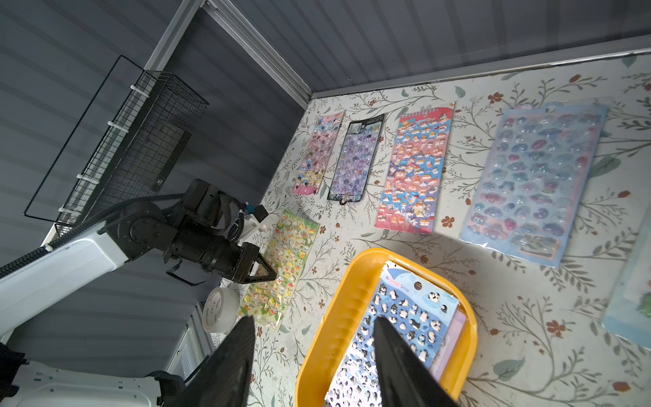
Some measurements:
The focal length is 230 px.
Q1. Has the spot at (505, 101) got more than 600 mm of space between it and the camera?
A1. No

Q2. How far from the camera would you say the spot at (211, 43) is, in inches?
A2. 23.8 in

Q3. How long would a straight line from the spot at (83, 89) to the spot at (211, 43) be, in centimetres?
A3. 29.8 cm

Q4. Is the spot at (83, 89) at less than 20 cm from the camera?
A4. No

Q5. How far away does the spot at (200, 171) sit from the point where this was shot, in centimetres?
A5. 65.1 cm

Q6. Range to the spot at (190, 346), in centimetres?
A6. 66.3 cm

